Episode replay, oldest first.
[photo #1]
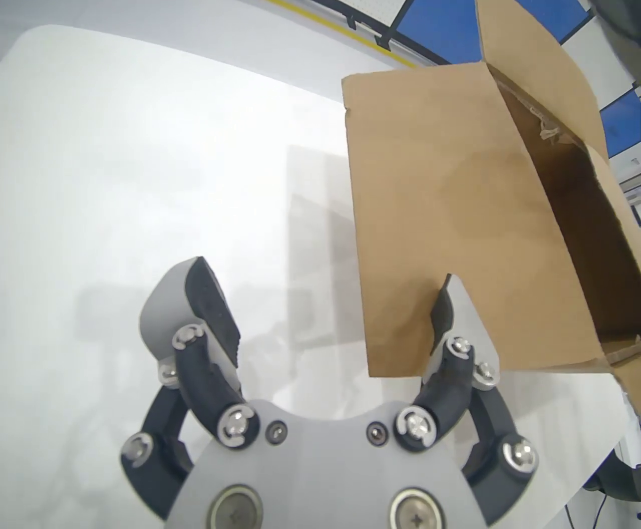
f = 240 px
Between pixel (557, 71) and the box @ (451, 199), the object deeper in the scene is pixel (557, 71).
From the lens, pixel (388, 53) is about 1891 mm away.
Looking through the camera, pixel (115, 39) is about 230 mm away.
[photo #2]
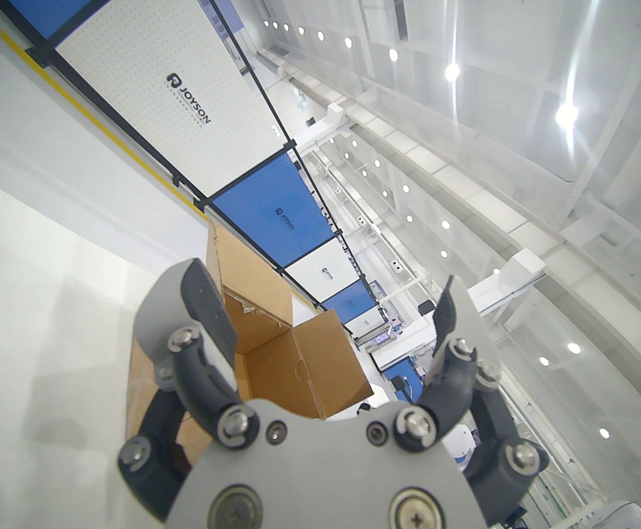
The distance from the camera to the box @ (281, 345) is 616 mm.
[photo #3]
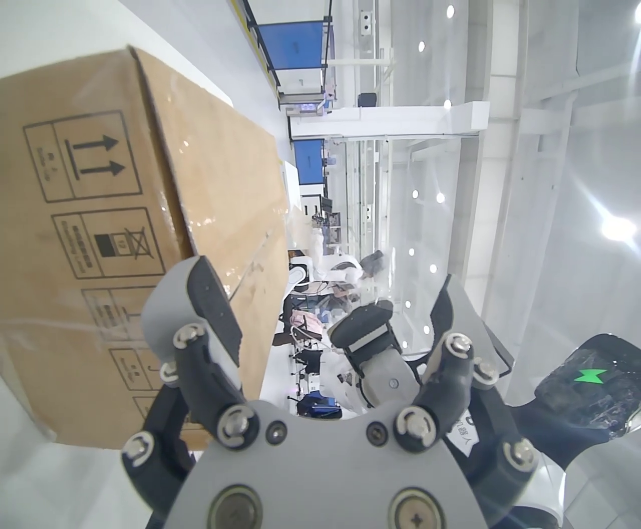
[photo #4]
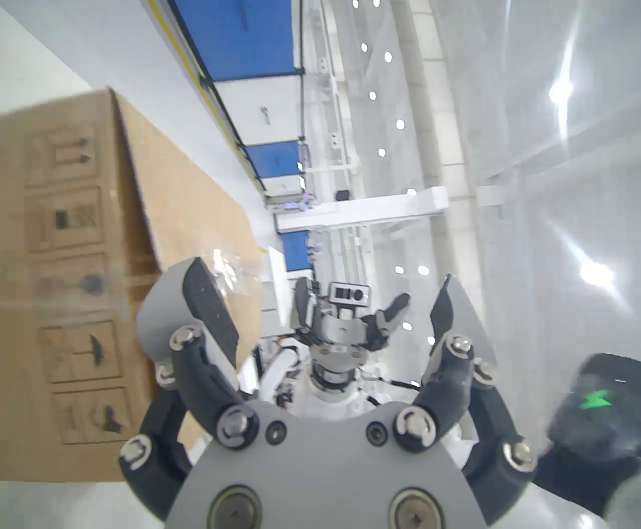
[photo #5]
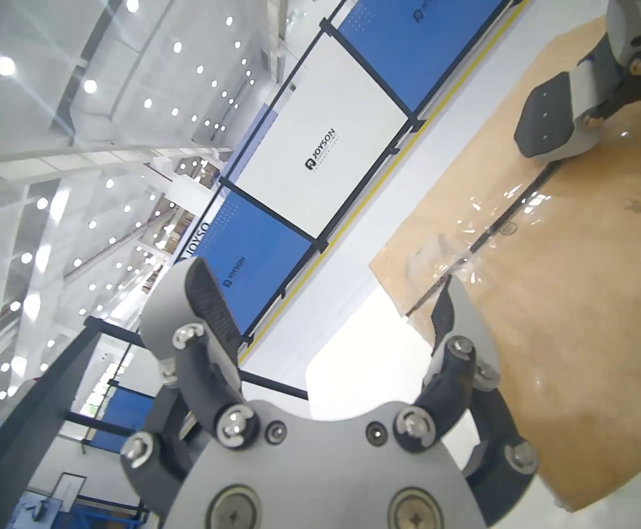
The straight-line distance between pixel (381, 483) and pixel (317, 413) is 468 mm.
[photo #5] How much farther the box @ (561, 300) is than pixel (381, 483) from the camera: 67 mm.
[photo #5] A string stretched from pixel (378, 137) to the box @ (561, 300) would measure 2466 mm.
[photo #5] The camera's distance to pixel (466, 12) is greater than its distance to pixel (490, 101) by 311 mm.
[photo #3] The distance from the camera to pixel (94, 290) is 116 mm.
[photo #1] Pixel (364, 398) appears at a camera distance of 223 mm.
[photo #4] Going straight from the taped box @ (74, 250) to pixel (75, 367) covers 67 mm.
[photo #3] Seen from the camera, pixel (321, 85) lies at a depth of 5491 mm.
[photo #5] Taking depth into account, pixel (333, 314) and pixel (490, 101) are 1840 mm apart.
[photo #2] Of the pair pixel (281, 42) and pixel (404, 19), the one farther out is pixel (281, 42).
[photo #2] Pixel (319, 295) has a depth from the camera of 4491 mm.
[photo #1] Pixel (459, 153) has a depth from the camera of 145 mm.
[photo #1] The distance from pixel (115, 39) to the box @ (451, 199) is 377 mm.
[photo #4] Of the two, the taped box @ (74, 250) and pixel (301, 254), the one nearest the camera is the taped box @ (74, 250).
